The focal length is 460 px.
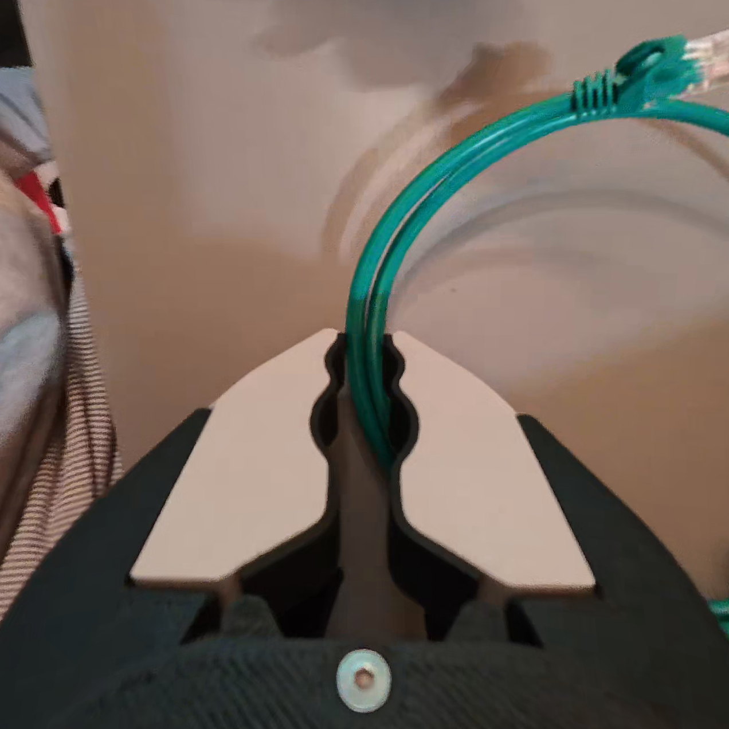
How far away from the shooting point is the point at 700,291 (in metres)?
0.158

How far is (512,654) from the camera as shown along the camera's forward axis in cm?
5.3

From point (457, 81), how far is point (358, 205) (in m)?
0.068

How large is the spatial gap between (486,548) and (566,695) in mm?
21

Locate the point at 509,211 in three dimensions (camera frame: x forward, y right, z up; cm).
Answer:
(17.1, 5.4, 5.7)

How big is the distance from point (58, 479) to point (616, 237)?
0.260m

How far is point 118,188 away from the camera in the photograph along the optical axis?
0.187 m

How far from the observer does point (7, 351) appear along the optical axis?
196mm

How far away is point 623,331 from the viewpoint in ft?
0.516

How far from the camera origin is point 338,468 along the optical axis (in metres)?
0.154

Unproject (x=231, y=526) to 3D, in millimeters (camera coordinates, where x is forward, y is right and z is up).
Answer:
(72, -21, -25)

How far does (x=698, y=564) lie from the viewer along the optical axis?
139 mm

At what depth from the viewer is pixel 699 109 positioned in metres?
0.145

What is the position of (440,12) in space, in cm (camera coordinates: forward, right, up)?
(19.5, 3.3, 15.0)

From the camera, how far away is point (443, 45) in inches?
7.51
